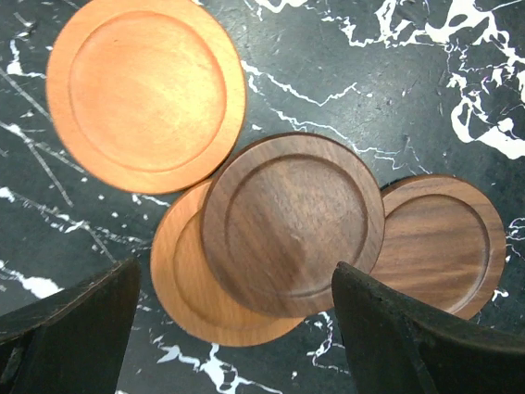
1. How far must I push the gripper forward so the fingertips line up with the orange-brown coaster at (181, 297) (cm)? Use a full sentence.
For the fingertips to be even with the orange-brown coaster at (181, 297), the arm must advance 0.7 centimeters.
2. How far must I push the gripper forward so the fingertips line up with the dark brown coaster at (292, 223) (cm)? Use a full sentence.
For the fingertips to be even with the dark brown coaster at (292, 223), the arm must advance 3.0 centimeters.
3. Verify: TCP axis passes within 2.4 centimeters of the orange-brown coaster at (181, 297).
No.
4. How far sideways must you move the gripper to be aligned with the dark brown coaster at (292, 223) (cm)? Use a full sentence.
The lateral offset of the dark brown coaster at (292, 223) from the gripper fingertips is 2.7 centimeters right.
